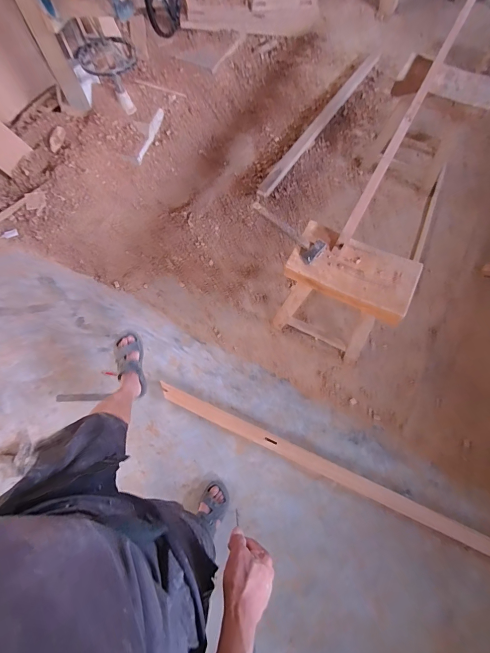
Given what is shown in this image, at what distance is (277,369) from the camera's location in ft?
5.05

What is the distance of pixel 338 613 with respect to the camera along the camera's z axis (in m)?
1.16

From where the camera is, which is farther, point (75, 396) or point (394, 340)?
point (394, 340)

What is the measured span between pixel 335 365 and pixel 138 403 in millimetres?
938

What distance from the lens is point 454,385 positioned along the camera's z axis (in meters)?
1.53

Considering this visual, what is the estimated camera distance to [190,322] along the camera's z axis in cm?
161.1

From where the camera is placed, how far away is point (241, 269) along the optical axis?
1.72 m

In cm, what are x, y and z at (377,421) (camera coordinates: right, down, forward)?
(59.7, 42.7, 140.8)

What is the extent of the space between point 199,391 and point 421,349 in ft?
3.63

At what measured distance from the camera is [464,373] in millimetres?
1566

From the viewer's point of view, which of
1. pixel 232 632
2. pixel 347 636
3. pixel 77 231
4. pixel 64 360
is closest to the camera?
pixel 232 632

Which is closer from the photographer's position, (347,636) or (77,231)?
(347,636)

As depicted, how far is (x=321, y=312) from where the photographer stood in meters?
1.70

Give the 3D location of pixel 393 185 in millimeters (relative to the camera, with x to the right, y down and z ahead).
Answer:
(893, -848, 1873)

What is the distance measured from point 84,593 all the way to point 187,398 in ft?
3.83

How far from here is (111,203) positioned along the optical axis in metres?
1.94

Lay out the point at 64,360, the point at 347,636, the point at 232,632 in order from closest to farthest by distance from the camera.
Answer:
the point at 232,632
the point at 347,636
the point at 64,360

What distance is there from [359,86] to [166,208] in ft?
5.49

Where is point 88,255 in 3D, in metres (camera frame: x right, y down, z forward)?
(-0.887, -0.401, 1.766)

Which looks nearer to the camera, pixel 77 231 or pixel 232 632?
pixel 232 632

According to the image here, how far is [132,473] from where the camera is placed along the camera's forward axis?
51.07 inches

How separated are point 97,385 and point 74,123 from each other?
5.734 feet

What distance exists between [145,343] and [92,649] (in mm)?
1346
